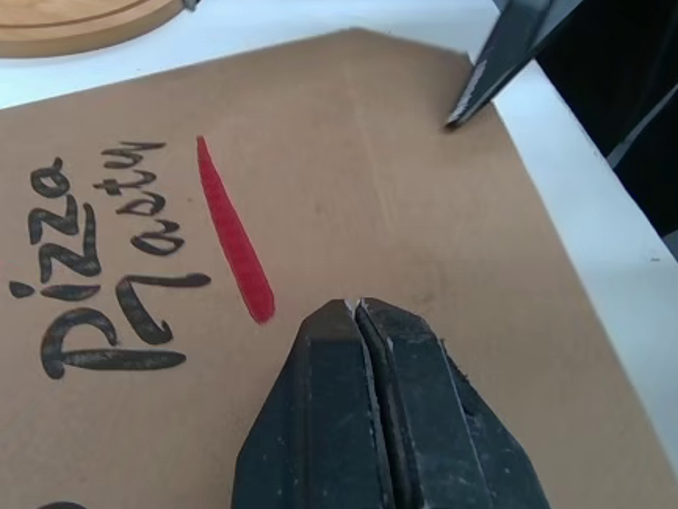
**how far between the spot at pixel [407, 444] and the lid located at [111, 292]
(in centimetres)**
about 7.6 centimetres

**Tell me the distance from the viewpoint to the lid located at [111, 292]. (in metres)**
about 0.118 metres

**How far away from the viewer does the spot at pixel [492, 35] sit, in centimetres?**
about 13.3 centimetres

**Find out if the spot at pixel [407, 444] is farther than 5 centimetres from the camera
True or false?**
true

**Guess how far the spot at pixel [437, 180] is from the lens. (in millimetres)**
about 139 millimetres

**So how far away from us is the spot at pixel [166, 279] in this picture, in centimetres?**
about 11.8 centimetres

